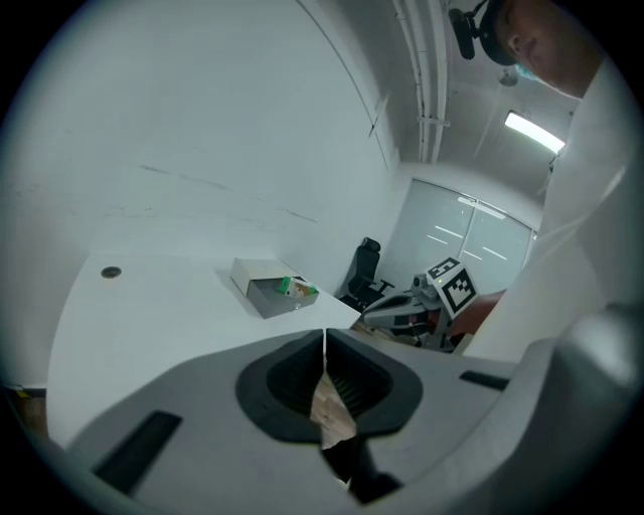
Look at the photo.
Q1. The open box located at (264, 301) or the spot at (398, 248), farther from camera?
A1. the spot at (398, 248)

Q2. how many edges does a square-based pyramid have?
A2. 8 edges

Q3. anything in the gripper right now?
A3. a crumpled tan or brownish piece of something

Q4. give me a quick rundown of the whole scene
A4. A fisheye view from a gripper over a white table against a pale wall, with a small open grey box on the table. A person in a dark cap leans in at the upper right, and a second gripper-like device with a patterned cube is on the right. Behind that there's a black office chair, glass panels and a ceiling light.

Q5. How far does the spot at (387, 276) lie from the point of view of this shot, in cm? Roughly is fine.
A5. 230 cm

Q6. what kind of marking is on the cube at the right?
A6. It has black and white square marker patterns, like fiducial tags.

